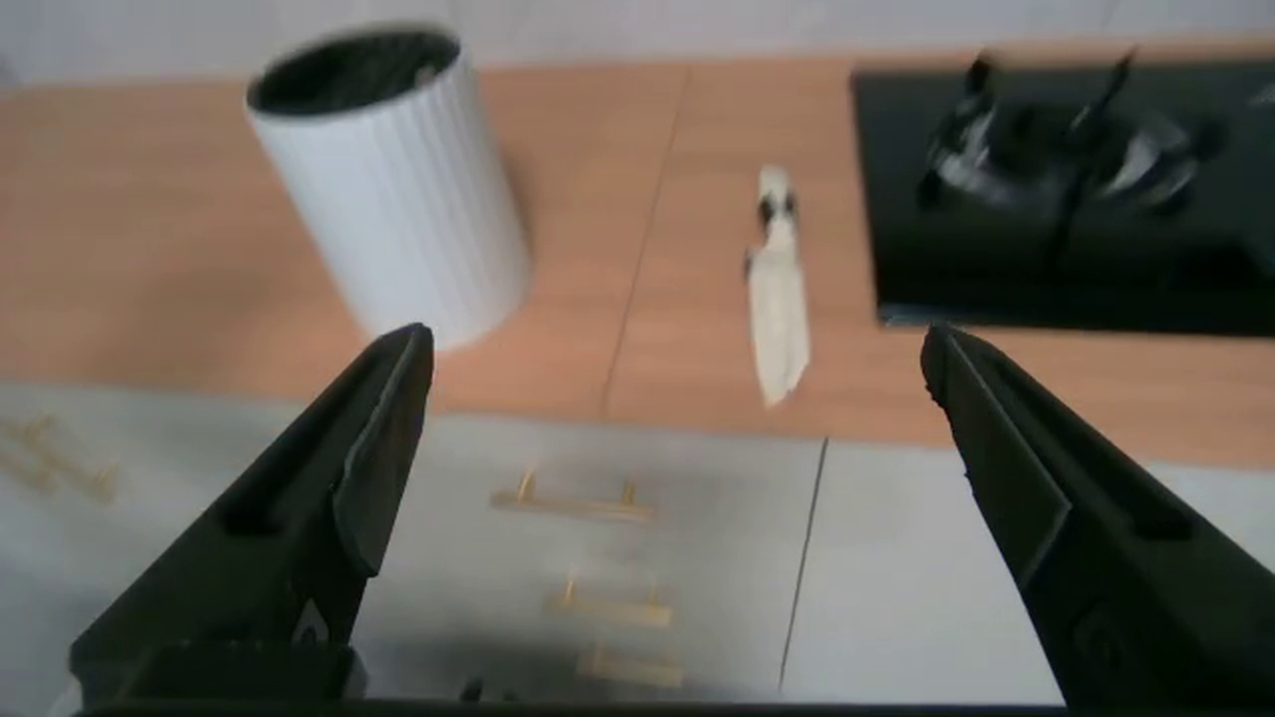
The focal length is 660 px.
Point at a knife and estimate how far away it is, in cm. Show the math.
Pixel: (775, 301)
Endpoints: (748, 288), (804, 283)
Size in pixels = √((804 - 748)² + (288 - 283)²) = 56 px
Actual size ≈ 4.3 cm
Distance from the camera = focal length × actual size / size in pixels = 660 × 4.3 / 56 = 50.7 cm
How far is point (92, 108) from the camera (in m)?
0.953
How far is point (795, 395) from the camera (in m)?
0.455
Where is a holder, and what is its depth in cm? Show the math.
Pixel: (391, 184)
Endpoints: (306, 222), (500, 156)
Size in pixels = √((500 - 306)² + (222 - 156)²) = 205 px
Actual size ≈ 13.4 cm
Distance from the camera = focal length × actual size / size in pixels = 660 × 13.4 / 205 = 43.1 cm
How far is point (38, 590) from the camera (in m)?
1.109
